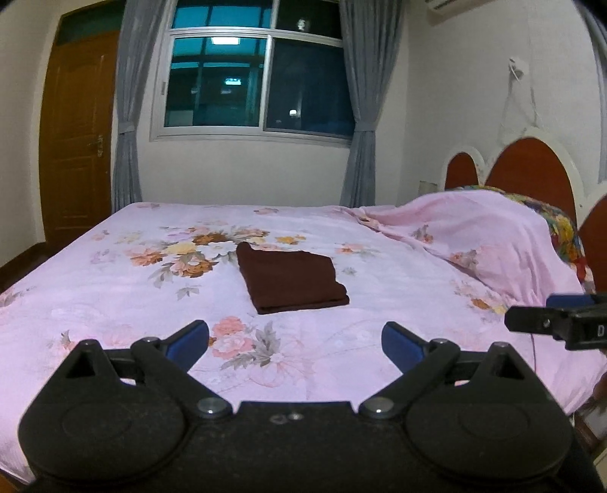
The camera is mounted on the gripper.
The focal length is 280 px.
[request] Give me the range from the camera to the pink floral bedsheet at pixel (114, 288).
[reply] 0.544 m
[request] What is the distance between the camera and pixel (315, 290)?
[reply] 0.616 m
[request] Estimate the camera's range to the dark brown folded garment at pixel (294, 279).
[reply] 0.657 m
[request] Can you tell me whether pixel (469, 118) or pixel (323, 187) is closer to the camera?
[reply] Pixel (469, 118)
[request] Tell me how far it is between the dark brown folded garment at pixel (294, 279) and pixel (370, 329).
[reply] 0.227 m
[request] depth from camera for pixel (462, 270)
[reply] 0.817 m
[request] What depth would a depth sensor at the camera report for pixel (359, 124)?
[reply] 2.013 m
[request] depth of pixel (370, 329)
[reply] 0.501 m
